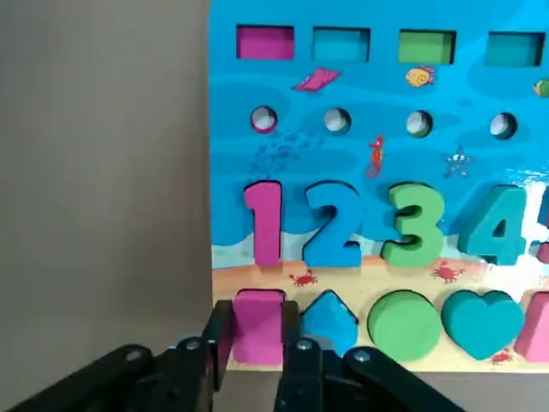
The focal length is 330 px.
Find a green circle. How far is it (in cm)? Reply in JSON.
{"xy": [403, 324], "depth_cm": 15.8}
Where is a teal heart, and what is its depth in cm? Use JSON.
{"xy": [482, 319], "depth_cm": 15.7}
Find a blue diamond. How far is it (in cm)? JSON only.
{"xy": [334, 318], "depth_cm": 15.8}
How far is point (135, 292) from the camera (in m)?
0.163
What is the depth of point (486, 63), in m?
0.145
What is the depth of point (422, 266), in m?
0.158
